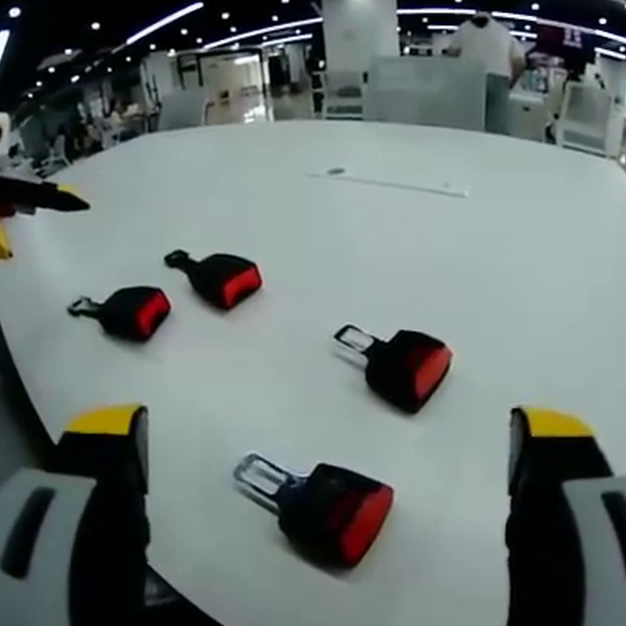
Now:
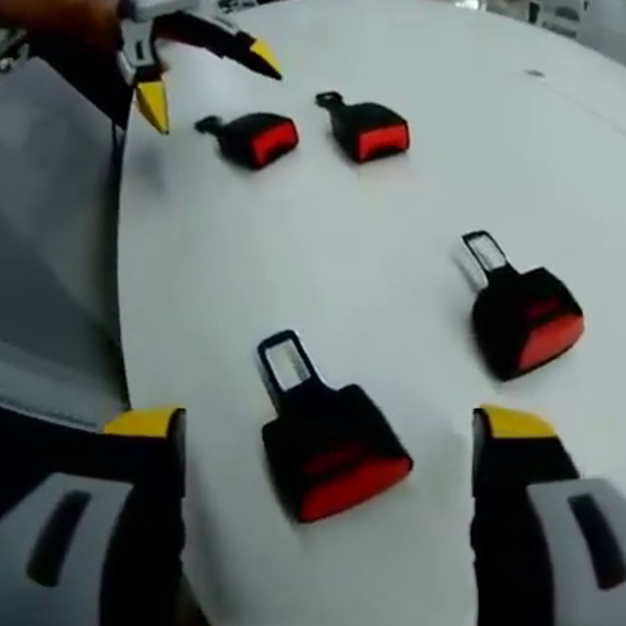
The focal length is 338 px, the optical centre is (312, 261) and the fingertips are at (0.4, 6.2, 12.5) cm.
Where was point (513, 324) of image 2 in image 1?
[400, 375]
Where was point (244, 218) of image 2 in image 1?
[156, 385]
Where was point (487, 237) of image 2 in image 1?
[352, 329]
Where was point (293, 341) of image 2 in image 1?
[259, 460]
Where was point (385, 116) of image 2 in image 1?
[234, 263]
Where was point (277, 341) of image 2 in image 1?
[247, 465]
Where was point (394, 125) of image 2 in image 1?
[245, 270]
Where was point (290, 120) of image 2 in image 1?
[159, 289]
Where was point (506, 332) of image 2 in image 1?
[398, 382]
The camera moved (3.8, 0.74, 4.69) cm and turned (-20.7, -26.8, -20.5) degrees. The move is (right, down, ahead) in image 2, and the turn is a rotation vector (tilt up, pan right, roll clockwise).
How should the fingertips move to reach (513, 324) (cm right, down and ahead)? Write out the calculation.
In image 1: (400, 375)
Lens distortion: too large to triangulate
Estimated depth ≈ 13.1 cm
Right of the camera ≈ 9.0 cm
Down from the camera ≈ 2.8 cm
From the fingertips = (right, down, depth) − fingertips = (9.0, 2.8, 13.1) − (0.4, 6.2, 12.5) = (8.6, -3.4, 0.6) cm
Is that point where the fingertips would close? no
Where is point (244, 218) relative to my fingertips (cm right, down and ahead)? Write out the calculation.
In image 1: (156, 385)
Lens distortion: too large to triangulate
Estimated depth ≈ 24.1 cm
Right of the camera ≈ -5.0 cm
Down from the camera ≈ -3.1 cm
From the fingertips = (right, down, depth) − fingertips = (-5.0, -3.1, 24.1) − (0.4, 6.2, 12.5) = (-5.4, -9.3, 11.6) cm
Is that point where the fingertips would close? no
